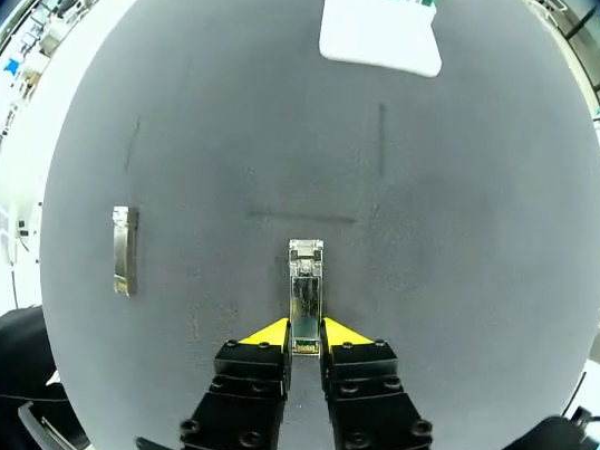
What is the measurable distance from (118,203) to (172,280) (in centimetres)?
7.2

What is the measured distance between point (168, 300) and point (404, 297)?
134 millimetres

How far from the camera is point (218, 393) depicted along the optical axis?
5.9cm

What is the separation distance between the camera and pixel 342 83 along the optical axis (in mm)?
119

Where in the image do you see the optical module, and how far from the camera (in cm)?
(305, 285), 11.1 cm

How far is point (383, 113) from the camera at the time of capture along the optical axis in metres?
0.12

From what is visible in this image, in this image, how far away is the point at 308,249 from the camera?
0.369 ft

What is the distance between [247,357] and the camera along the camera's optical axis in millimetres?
73

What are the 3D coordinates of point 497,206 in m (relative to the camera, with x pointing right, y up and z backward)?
(0.119, 0.013, -0.105)

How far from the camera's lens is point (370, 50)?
11.5cm

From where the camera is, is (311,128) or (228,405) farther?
(311,128)

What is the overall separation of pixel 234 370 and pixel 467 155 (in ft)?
0.52

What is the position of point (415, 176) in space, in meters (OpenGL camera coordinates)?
(0.061, 0.026, -0.112)

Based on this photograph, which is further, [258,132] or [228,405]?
[258,132]

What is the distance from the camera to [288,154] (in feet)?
0.39

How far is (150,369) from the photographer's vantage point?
12.0 cm

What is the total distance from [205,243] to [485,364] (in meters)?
0.19

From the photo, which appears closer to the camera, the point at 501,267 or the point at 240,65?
the point at 501,267
